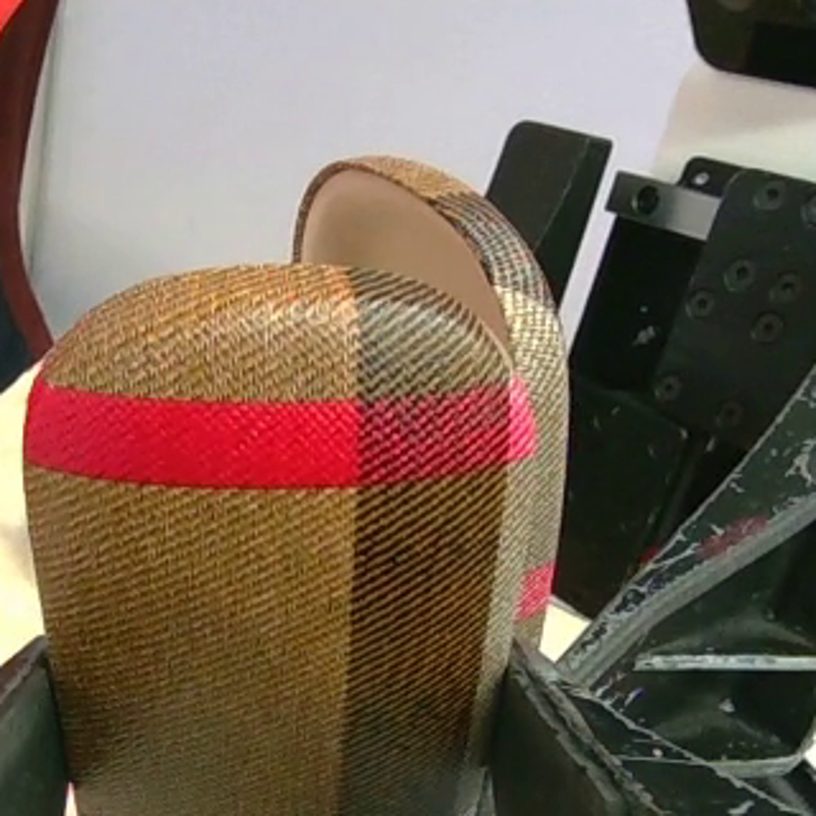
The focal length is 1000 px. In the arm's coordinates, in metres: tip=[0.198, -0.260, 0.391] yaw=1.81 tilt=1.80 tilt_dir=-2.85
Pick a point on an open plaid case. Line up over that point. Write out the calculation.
Open plaid case: at (269, 689)
Spot straight below the gripper: (287, 665)
Offset right in the picture ≈ -0.006 m
Offset up in the picture ≈ -0.024 m
Picture right, in the arm's axes = (cos(yaw), sin(yaw)) = (cos(1.81), sin(1.81)) = (-0.237, 0.972)
Picture up, in the arm's axes = (-sin(yaw), cos(yaw)) = (-0.972, -0.237)
Move = offset right * picture right + offset up * picture up = -0.006 * (-0.237, 0.972) + (-0.024) * (-0.972, -0.237) = (0.025, 0.000) m
Target = tip + move = (0.198, -0.260) + (0.025, 0.000) = (0.223, -0.260) m
Distance to move = sqrt(0.025^2 + 0.000^2) = 0.025 m
Lined up before moving (within 0.02 m)? 0.025 >= 0.02, so no
